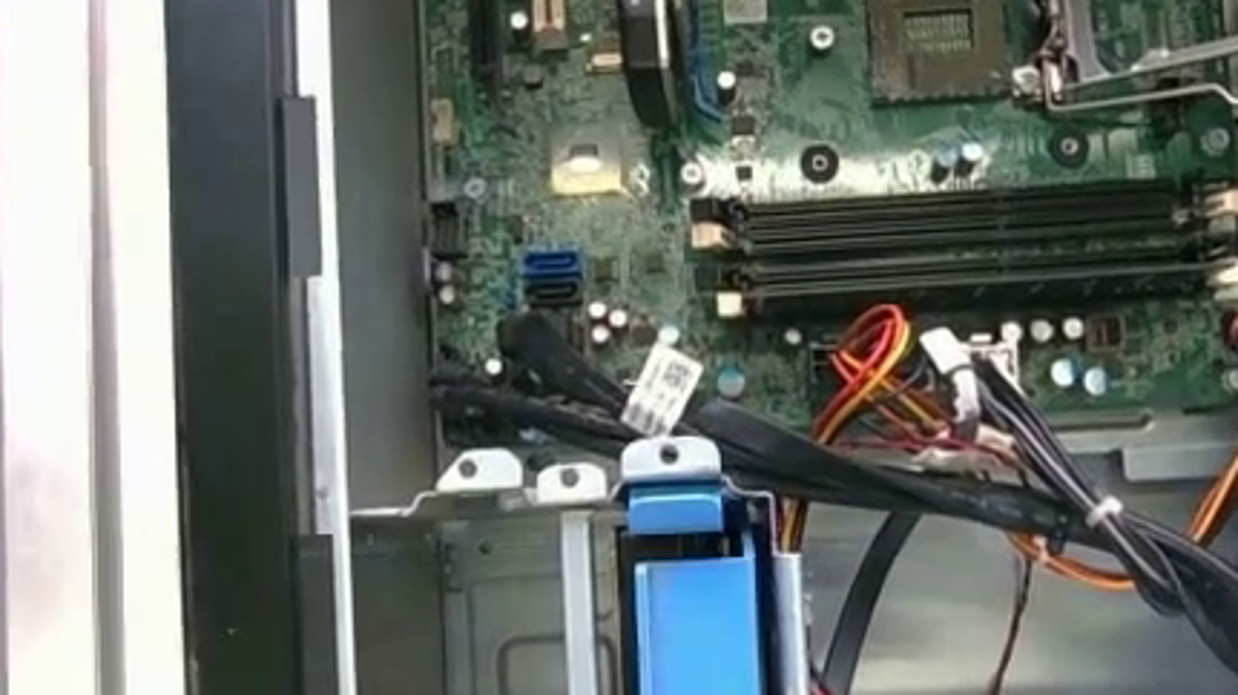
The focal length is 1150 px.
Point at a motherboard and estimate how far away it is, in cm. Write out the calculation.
Pixel: (748, 24)
Edge pixels: (429, 87), (1222, 87)
Size in pixels = 1222 - 429 = 793 px
Real size ≈ 23.3 cm
Depth = focal length · real size / size in pixels = 1150 · 23.3 / 793 = 33.8 cm
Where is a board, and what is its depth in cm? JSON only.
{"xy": [544, 156], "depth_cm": 34.8}
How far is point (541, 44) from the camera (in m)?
0.345
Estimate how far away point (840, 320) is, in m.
0.333
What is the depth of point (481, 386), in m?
0.317
